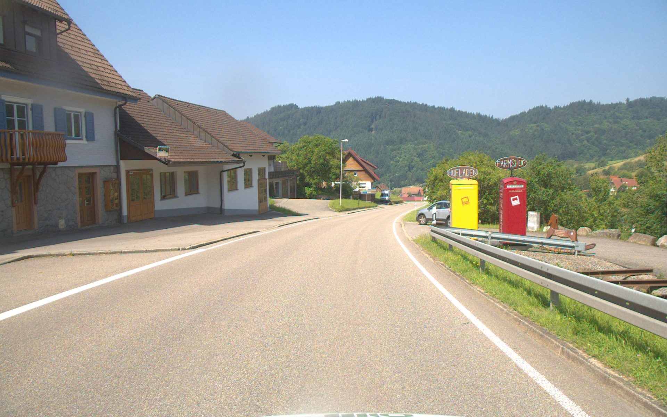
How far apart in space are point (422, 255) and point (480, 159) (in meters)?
33.4

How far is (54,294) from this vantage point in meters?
9.28

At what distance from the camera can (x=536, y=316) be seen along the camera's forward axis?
23.9 feet

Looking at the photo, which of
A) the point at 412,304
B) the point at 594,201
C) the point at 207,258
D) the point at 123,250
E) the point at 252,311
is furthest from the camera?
the point at 594,201

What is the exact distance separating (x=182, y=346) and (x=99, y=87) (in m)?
22.2

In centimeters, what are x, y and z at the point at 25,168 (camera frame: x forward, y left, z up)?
(2038, 1138, 126)

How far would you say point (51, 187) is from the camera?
22.6 metres

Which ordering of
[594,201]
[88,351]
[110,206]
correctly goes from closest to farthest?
[88,351] < [110,206] < [594,201]

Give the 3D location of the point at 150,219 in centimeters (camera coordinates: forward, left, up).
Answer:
(3082, 1037, -75)

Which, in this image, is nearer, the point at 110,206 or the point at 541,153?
the point at 110,206

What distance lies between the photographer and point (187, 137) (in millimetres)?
37135

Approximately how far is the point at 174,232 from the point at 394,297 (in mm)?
17629

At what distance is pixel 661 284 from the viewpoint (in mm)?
16714

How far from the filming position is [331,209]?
219 feet

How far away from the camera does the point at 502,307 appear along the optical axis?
8.18 m

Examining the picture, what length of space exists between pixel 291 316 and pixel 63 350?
293 cm

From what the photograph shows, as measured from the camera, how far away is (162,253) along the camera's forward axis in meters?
16.2

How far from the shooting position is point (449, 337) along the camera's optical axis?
651cm

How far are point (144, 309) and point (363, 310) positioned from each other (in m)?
3.12

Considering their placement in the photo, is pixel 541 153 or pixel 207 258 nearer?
pixel 207 258

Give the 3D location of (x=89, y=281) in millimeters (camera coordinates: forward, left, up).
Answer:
(10663, 4751, -1388)

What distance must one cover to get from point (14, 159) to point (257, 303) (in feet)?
49.3

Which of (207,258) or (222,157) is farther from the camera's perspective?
(222,157)
